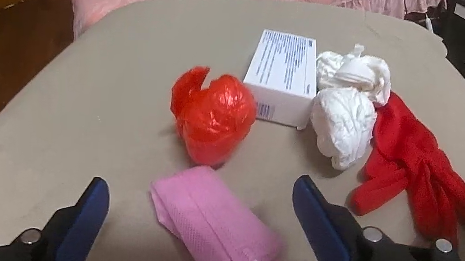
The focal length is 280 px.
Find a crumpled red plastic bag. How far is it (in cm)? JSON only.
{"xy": [212, 115], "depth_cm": 15.1}
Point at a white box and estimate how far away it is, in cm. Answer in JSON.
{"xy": [284, 77], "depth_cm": 20.4}
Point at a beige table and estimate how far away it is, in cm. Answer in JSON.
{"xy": [120, 50], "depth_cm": 31.9}
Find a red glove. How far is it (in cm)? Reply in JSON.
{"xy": [417, 172], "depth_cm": 14.3}
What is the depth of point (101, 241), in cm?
13.9
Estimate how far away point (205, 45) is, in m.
0.315
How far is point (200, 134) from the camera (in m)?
0.149
